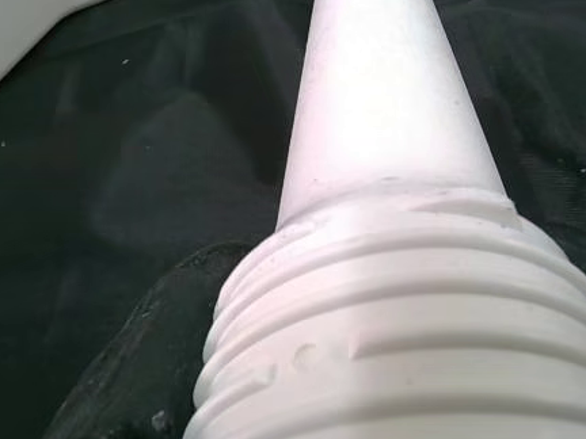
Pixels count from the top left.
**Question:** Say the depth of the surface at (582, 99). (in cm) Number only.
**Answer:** 15.1

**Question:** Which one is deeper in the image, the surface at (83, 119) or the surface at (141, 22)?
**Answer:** surface at (141, 22)

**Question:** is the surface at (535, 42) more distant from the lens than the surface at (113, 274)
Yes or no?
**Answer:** Yes

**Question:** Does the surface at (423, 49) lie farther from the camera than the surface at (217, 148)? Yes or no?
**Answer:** No

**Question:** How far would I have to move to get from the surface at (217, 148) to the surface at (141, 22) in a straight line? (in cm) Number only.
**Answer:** 11.7

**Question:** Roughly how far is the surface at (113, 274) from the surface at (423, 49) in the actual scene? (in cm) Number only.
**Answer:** 8.9

